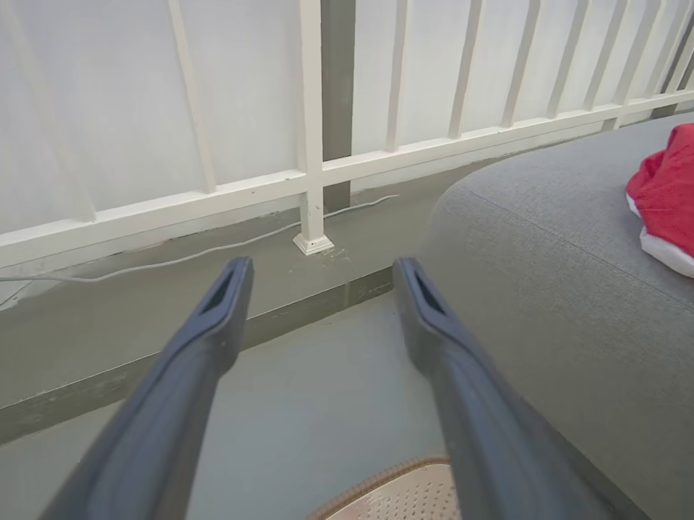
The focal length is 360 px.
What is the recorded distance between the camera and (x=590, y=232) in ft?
1.350

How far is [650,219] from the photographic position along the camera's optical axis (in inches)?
14.49

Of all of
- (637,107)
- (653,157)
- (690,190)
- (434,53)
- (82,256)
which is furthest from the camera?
(637,107)

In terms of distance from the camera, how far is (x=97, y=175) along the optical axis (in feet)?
2.299

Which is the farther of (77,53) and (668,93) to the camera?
(668,93)

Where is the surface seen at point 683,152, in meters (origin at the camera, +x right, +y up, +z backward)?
(0.340, 0.109, -0.372)

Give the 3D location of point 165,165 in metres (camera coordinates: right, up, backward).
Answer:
(-0.418, 0.221, -0.769)

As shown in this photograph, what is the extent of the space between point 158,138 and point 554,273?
2.540ft

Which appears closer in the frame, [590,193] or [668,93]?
[590,193]

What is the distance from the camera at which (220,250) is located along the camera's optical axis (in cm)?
78.7

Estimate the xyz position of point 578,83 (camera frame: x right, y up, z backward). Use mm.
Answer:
(720, 552, -1129)

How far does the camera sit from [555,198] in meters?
0.459

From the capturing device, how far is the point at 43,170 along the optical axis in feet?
2.092

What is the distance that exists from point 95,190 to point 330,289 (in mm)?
558

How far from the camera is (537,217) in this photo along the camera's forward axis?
1.473 feet

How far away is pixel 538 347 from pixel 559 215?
0.527 ft

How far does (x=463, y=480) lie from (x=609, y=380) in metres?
0.411

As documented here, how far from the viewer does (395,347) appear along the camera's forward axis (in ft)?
2.246

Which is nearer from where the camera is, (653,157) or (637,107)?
(653,157)

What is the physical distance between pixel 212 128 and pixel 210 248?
0.282 metres

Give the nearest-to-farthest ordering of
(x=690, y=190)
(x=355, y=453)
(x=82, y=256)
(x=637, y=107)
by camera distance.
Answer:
(x=690, y=190) < (x=355, y=453) < (x=82, y=256) < (x=637, y=107)

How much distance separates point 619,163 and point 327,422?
0.563m

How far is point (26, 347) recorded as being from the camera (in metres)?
0.541
